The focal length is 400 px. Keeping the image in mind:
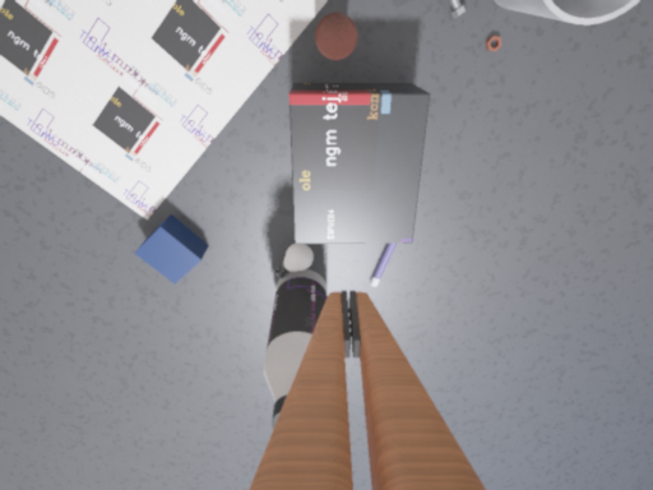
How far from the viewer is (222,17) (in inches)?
11.63

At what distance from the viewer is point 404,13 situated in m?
0.297

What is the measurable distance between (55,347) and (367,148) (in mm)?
406

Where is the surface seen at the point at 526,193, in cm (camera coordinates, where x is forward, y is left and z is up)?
(36.6, -18.2, 4.7)

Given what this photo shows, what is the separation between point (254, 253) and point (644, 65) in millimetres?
362

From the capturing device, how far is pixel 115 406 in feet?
1.595

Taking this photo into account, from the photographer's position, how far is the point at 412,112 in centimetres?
27.2

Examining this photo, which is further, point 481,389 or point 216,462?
point 216,462

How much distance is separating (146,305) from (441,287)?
307 millimetres

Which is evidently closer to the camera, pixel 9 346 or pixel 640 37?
pixel 640 37

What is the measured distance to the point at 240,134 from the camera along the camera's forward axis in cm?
33.6

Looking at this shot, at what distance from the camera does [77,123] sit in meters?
0.329

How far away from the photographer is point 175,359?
0.452 meters

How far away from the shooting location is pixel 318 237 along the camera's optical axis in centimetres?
31.6

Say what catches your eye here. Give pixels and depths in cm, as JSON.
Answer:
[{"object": "pen", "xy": [383, 264], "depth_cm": 39.0}, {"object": "block", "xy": [172, 249], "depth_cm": 35.4}, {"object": "bottle", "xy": [291, 329], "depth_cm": 31.8}, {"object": "cylinder", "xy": [336, 36], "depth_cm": 22.7}, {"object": "box", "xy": [356, 161], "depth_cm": 28.7}, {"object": "bulb", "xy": [295, 259], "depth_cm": 36.5}]

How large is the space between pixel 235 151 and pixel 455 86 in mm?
189

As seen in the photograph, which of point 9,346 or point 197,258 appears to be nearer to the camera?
point 197,258

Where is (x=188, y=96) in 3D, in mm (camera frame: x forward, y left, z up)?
(321, 111, 119)
